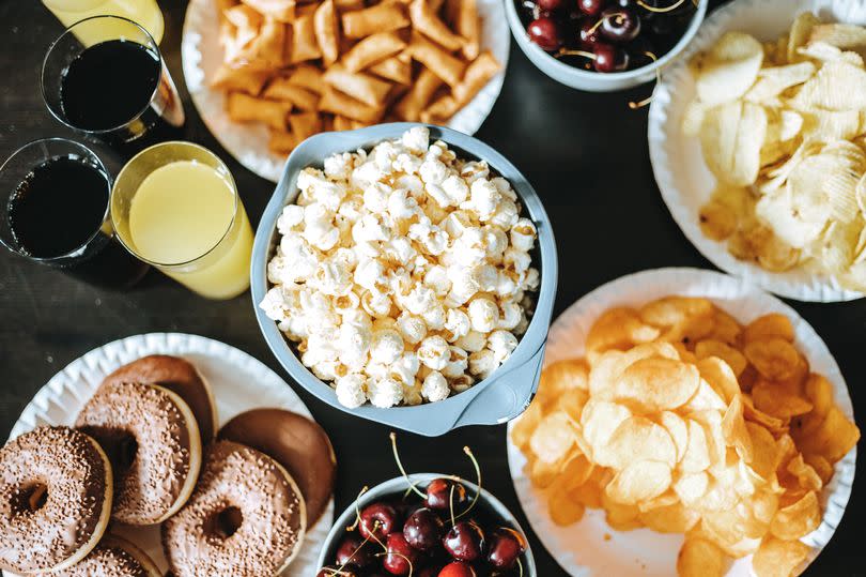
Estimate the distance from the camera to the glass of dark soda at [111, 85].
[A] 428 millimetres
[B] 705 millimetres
[B]
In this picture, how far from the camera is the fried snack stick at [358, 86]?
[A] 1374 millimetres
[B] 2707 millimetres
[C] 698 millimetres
[C]
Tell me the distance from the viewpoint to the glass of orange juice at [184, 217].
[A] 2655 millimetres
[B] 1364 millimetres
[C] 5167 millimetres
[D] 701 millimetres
[D]
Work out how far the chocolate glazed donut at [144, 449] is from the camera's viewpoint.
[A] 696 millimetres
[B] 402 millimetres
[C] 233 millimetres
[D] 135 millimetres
[A]
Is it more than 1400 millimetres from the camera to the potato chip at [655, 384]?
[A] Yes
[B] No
[B]
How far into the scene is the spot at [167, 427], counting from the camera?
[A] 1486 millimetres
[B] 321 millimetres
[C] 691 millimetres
[C]
